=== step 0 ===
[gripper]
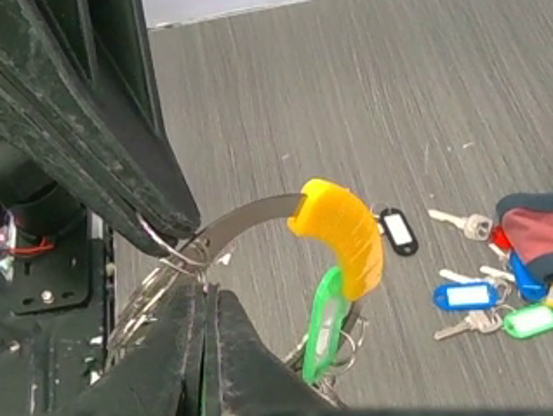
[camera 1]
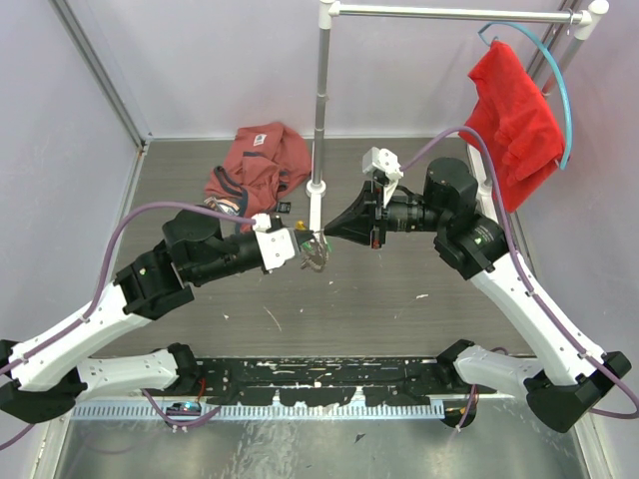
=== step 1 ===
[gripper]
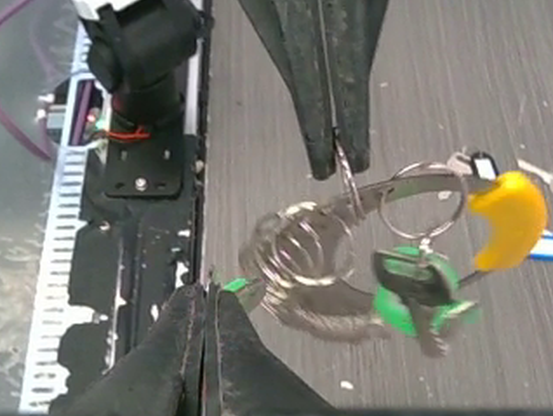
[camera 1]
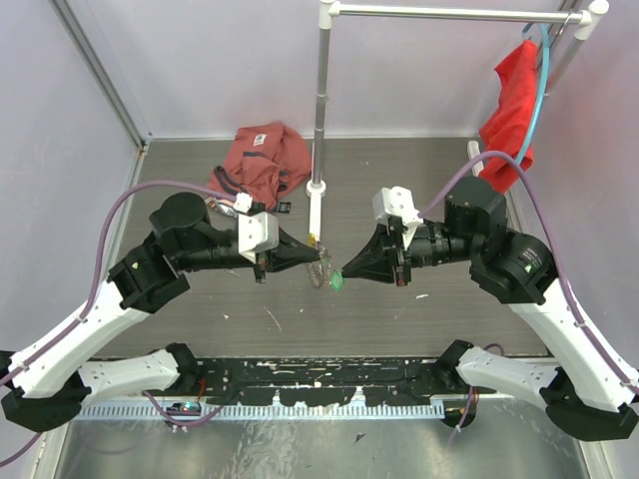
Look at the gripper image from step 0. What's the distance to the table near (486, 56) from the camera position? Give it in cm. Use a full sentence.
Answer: Measured from the camera, the table near (486, 56) is 70 cm away.
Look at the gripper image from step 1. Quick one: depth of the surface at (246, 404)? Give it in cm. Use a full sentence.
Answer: As far as I can tell, the surface at (246, 404) is 8 cm from the camera.
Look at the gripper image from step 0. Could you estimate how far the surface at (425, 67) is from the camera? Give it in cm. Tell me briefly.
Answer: The surface at (425, 67) is at a depth of 70 cm.
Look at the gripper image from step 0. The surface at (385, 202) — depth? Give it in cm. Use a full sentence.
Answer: The surface at (385, 202) lies at roughly 61 cm from the camera.
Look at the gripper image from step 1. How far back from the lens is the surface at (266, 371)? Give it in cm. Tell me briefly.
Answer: The depth at the surface at (266, 371) is 10 cm.
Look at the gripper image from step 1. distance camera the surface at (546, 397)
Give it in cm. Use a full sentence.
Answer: The distance from the camera to the surface at (546, 397) is 53 cm.
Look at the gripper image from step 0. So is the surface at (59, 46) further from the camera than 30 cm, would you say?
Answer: no
